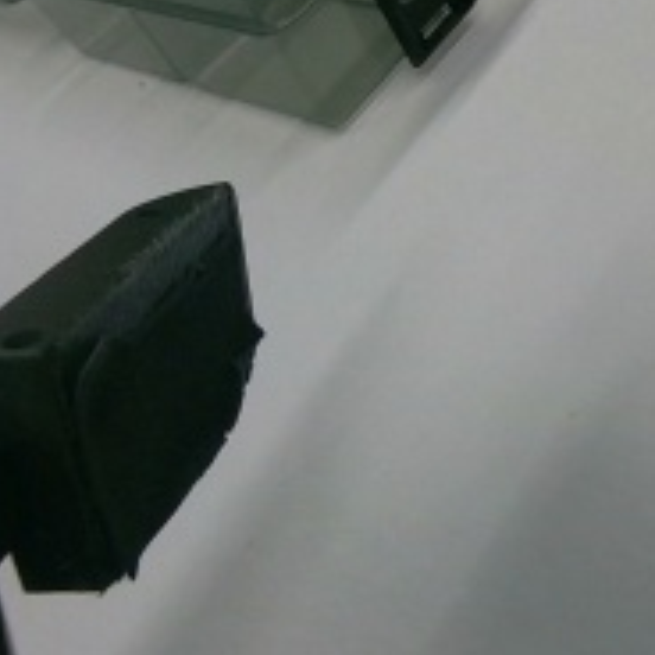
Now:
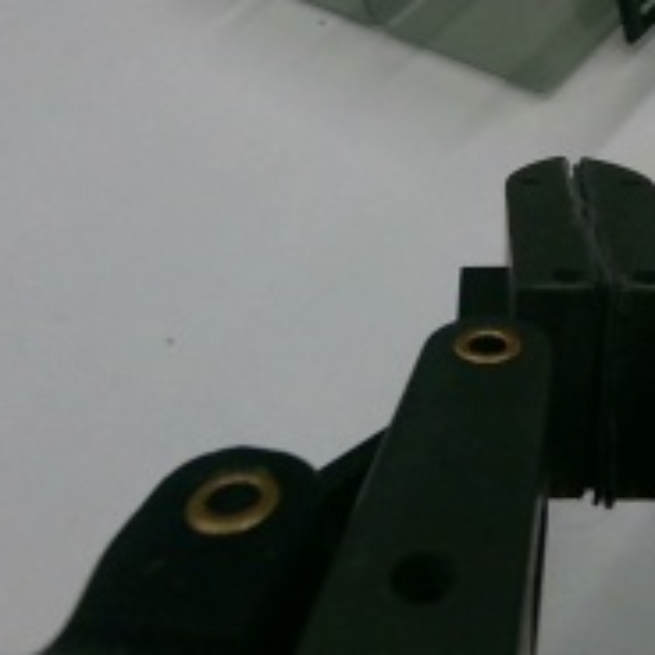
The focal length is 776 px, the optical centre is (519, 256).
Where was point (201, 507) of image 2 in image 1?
on the gripper
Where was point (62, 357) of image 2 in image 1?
out of view
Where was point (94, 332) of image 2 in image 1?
out of view
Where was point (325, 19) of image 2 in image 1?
[145, 81]
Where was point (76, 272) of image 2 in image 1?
out of view
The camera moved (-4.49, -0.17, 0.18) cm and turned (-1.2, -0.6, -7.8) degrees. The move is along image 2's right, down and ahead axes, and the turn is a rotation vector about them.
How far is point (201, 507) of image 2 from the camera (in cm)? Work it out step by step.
Match in image 1: it moves with the camera, so can't triangulate
Estimated depth ≈ 6.0 cm
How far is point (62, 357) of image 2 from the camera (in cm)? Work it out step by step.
Match in image 1: out of view, so can't triangulate
Estimated depth ≈ 17.1 cm
